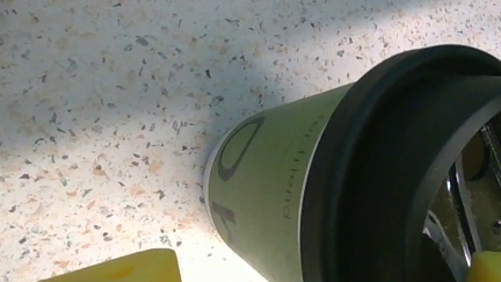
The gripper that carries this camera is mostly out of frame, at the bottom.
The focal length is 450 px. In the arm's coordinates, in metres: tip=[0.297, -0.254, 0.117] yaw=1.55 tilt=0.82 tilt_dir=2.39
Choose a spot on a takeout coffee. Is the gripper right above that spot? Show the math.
Takeout coffee: pixel (281, 189)
Where the gripper would land: (322, 273)
Error right in the image ≈ 0.000 m
Error up in the image ≈ 0.016 m
Image right, in the arm's axes = (cos(yaw), sin(yaw)) = (cos(1.55), sin(1.55)) = (0.021, 1.000)
Image up, in the arm's axes = (-sin(yaw), cos(yaw)) = (-1.000, 0.021)
Move = error right × image right + error up × image up = 0.000 × (0.021, 1.000) + 0.016 × (-1.000, 0.021) = (-0.016, 0.000) m
New position = tip + move = (0.297, -0.254) + (-0.016, 0.000) = (0.281, -0.254) m
Length of the move = √((-0.016)² + 0.000²) = 0.016 m
Lined up (within 0.02 m)? 0.016 < 0.02, so yes
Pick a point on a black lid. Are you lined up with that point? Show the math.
Black lid: pixel (387, 156)
Where the gripper would land: (322, 273)
Error right in the image ≈ 0.008 m
Error up in the image ≈ 0.024 m
Image right, in the arm's axes = (cos(yaw), sin(yaw)) = (cos(1.55), sin(1.55)) = (0.021, 1.000)
Image up, in the arm's axes = (-sin(yaw), cos(yaw)) = (-1.000, 0.021)
Move = error right × image right + error up × image up = 0.008 × (0.021, 1.000) + 0.024 × (-1.000, 0.021) = (-0.024, 0.009) m
New position = tip + move = (0.297, -0.254) + (-0.024, 0.009) = (0.273, -0.245) m
Length of the move = √((-0.024)² + 0.009²) = 0.026 m
Lined up (within 0.02 m)? 0.026 ≥ 0.02, so no
